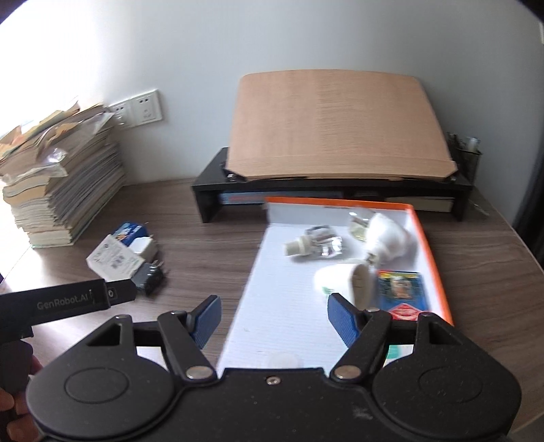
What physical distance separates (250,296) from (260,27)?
0.522m

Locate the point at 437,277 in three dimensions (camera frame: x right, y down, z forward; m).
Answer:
(0.180, 0.043, 0.235)

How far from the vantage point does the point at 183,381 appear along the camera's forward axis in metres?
0.052

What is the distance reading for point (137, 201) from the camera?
563 millimetres

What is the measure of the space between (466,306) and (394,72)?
1.572ft

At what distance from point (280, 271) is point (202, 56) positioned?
0.490 meters

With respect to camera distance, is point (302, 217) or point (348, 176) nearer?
point (348, 176)

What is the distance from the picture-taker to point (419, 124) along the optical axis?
37.5 cm

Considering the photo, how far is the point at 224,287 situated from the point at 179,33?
55.6 cm

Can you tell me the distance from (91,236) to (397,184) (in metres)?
0.612

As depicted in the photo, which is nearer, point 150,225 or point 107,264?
point 107,264

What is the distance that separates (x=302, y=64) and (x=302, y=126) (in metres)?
0.180

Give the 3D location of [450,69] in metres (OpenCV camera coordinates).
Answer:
(0.408, -0.389, 0.376)

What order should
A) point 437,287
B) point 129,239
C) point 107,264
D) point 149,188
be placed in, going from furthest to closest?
1. point 149,188
2. point 129,239
3. point 107,264
4. point 437,287

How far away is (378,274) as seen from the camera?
11.21 inches

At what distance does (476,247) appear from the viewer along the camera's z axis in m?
0.324

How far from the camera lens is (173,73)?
1.538ft

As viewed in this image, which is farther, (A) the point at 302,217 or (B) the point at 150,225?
(B) the point at 150,225

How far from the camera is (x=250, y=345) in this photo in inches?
9.93

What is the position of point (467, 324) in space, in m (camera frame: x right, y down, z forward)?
(0.235, 0.105, 0.228)

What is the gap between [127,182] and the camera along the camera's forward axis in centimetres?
66.2

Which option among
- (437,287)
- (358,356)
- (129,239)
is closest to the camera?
(358,356)

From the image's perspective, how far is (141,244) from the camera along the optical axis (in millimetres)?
370
